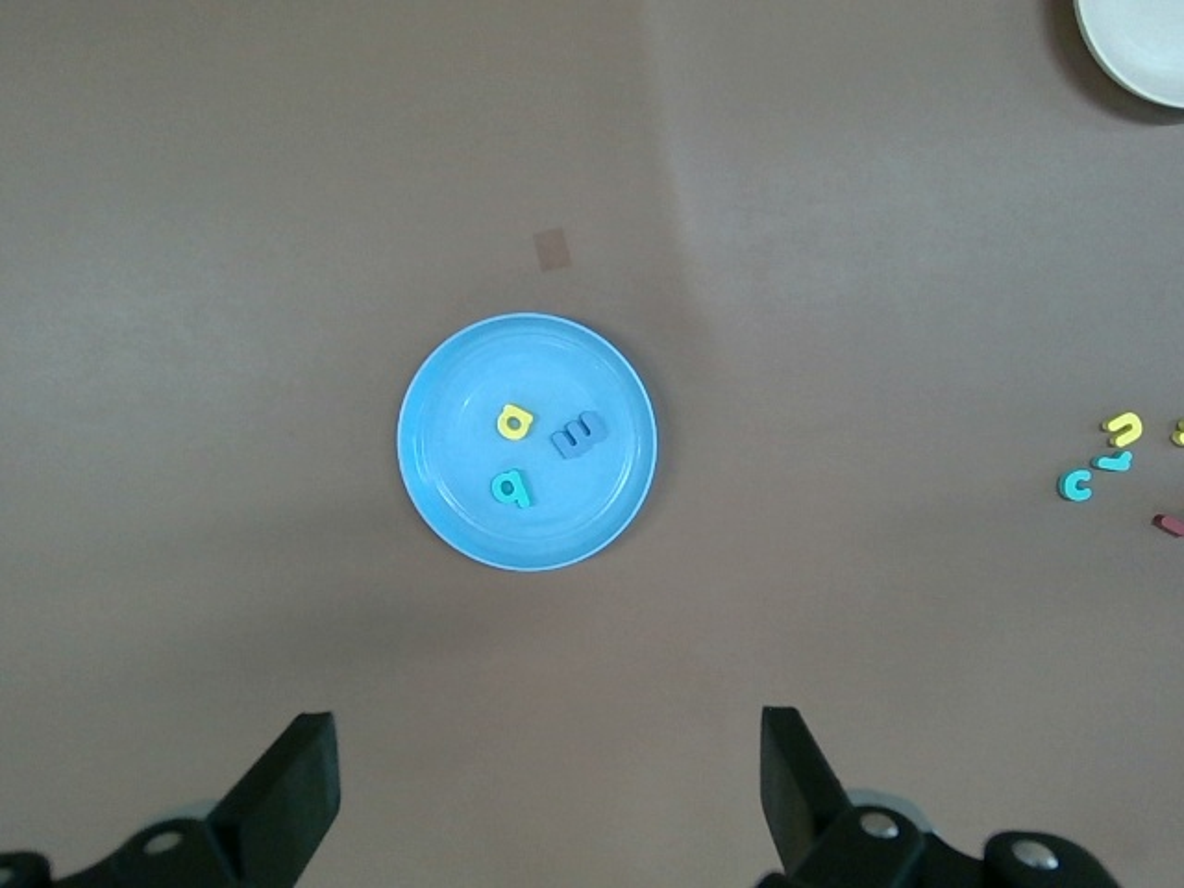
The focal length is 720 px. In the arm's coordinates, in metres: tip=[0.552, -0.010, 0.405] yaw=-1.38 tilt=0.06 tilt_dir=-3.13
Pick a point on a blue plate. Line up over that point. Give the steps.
Blue plate: at (461, 387)
Spot straight below the gripper: (590, 457)
Gap right in the picture ~ -0.099 m
Gap up in the picture ~ 0.057 m
Picture right, in the arm's axes = (cos(yaw), sin(yaw)) = (cos(-1.38), sin(-1.38)) = (0.190, -0.982)
Picture up, in the arm's axes = (-sin(yaw), cos(yaw)) = (0.982, 0.190)
Move = gap right * picture right + gap up * picture up = -0.099 * (0.190, -0.982) + 0.057 * (0.982, 0.190) = (0.037, 0.108) m
Goal = tip + move = (0.552, -0.010) + (0.037, 0.108) = (0.589, 0.098) m
Distance to move = sqrt(0.037**2 + 0.108**2) = 0.114 m
Lined up before the move (within 0.02 m)? 0.114 >= 0.02, so no
